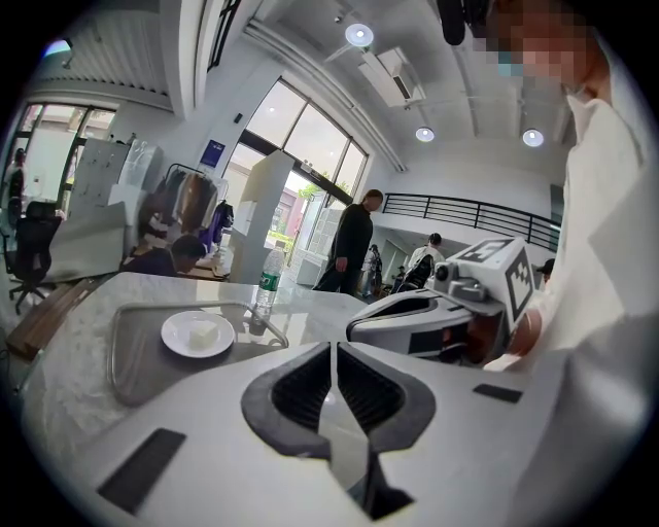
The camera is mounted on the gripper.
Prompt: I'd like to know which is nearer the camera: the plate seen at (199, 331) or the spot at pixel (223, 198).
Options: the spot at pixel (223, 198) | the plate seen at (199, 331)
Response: the plate seen at (199, 331)

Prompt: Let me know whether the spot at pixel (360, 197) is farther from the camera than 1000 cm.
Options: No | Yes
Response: No

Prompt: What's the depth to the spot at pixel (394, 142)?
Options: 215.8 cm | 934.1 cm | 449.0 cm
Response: 449.0 cm

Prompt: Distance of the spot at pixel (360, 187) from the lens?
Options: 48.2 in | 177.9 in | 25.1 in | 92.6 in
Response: 177.9 in

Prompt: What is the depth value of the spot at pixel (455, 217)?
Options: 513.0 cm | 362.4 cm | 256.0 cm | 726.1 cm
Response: 362.4 cm

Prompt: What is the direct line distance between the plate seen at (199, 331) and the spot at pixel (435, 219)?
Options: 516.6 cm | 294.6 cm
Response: 516.6 cm

